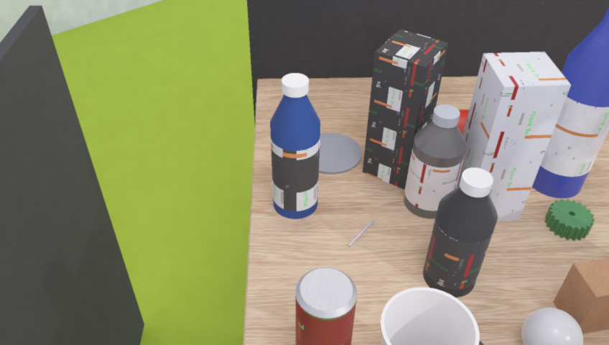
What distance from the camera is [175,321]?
149.8cm

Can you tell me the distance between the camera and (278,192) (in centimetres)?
69.6

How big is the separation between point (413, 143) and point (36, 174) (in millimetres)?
586

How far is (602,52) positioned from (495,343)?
0.348 m

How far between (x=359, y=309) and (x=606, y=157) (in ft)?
1.550

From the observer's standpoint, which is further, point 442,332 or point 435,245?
point 435,245

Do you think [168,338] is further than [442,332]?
Yes

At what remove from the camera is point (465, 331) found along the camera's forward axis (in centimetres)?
48.9

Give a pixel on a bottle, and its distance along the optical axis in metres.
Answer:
(295, 150), 0.640 metres

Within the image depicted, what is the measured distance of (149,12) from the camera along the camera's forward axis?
9.607 ft

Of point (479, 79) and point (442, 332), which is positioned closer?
point (442, 332)

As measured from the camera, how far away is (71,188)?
1.001 m

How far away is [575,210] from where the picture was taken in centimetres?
70.1

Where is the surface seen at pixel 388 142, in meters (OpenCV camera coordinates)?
(0.111, -0.040, 0.728)

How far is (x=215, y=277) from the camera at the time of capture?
1.611 metres

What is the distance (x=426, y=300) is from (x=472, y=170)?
14.0 cm

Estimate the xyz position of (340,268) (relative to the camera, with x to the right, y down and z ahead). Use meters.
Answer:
(0.043, 0.115, 0.655)

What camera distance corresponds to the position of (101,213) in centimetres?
116.1
